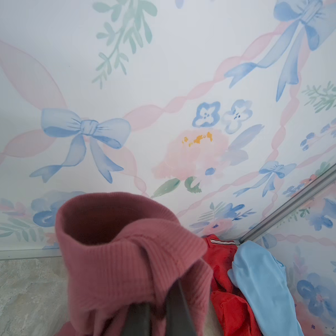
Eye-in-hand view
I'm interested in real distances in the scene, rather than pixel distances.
The point at (205, 192) to the point at (36, 161), how far?
The segment joining the point at (205, 192) and the point at (36, 161) has a length of 43.6 cm.
The point at (302, 22) to the point at (231, 74), how far?
The segment joining the point at (302, 22) and the point at (231, 74) has a length of 12.6 cm.
The point at (247, 69) to the point at (201, 51), how far?
The segment joining the point at (247, 69) and the point at (201, 51) has a length of 9.9 cm.
Determine whether the point at (201, 51) is positioned at a distance of less than 60 cm from the camera.
Yes.
Report the depth value at the point at (195, 108).
The image puts the point at (195, 108) at a depth of 36.5 cm.
Estimate depth: the point at (247, 69).
The point at (247, 69) is at a depth of 34.6 cm.
Looking at this photo, what's the depth of the point at (205, 192)?
As far as I can tell, the point at (205, 192) is 57.2 cm from the camera.
